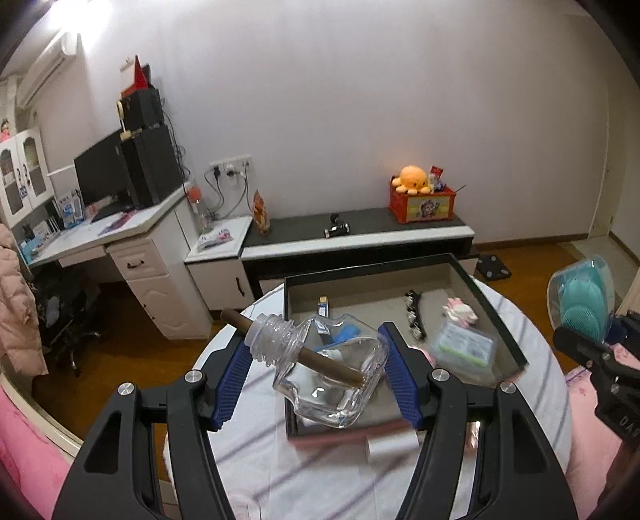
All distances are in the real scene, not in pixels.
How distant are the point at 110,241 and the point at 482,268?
2.147m

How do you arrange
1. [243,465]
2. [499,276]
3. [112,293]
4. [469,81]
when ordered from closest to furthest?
[243,465]
[469,81]
[499,276]
[112,293]

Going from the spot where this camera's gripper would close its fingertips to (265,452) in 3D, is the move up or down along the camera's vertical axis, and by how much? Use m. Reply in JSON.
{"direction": "down", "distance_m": 0.175}

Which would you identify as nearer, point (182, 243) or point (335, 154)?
point (182, 243)

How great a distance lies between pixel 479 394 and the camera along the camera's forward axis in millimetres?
63

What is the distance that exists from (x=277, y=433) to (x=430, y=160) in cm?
143.9

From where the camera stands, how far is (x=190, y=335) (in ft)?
3.958

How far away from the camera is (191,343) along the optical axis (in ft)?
3.987

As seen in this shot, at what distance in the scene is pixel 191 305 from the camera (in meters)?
1.122

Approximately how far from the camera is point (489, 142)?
1110 millimetres

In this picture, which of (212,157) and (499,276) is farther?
(499,276)

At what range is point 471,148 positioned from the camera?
3.769 feet

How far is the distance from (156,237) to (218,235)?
37.3 cm

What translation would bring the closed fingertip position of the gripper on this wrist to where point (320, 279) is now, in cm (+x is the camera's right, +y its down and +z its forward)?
(1.1, -1.0, 24.5)

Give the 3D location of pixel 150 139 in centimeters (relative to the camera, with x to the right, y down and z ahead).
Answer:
(-76.1, -57.5, 85.6)

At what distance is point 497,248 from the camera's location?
1.552m

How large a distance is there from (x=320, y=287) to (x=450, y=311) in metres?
0.201

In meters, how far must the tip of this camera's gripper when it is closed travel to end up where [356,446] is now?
0.186

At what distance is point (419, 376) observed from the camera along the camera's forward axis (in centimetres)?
7.5

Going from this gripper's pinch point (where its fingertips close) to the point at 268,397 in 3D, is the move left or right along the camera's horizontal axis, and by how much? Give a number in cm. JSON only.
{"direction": "left", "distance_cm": 5.6}

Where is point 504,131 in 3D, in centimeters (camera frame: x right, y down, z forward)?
(122.4, -84.7, 104.8)

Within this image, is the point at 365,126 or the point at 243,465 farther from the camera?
the point at 365,126

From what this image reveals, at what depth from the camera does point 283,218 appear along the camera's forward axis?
1388 millimetres

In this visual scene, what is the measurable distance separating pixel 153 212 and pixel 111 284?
1.479 m

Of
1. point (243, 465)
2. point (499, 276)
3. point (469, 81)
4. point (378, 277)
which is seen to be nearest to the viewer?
point (243, 465)

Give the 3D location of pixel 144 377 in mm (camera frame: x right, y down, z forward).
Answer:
(-929, 629, 1009)

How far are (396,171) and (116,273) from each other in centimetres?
229.6
